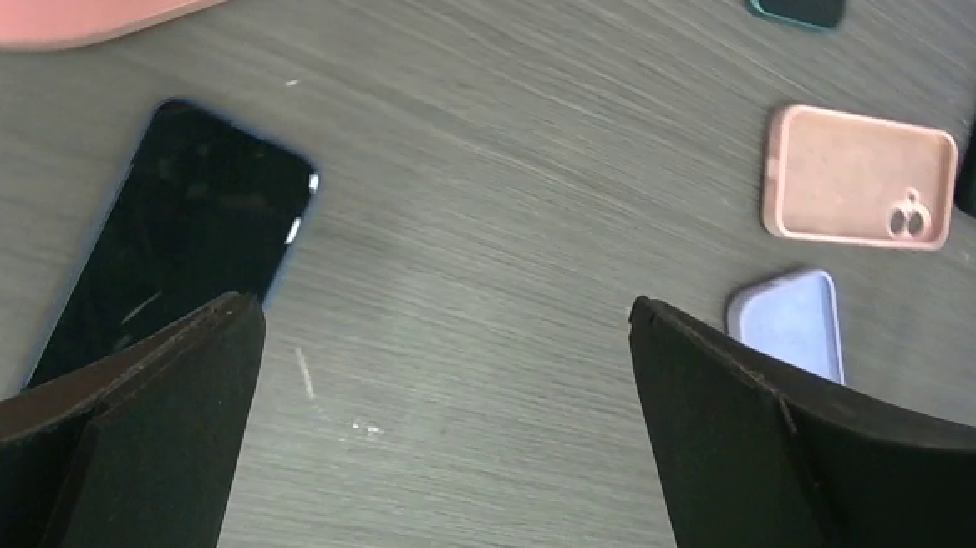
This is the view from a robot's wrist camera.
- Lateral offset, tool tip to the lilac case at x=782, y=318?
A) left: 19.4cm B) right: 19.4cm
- B) right: 19.4cm
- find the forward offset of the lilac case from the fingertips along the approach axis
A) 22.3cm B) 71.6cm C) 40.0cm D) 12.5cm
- D) 12.5cm
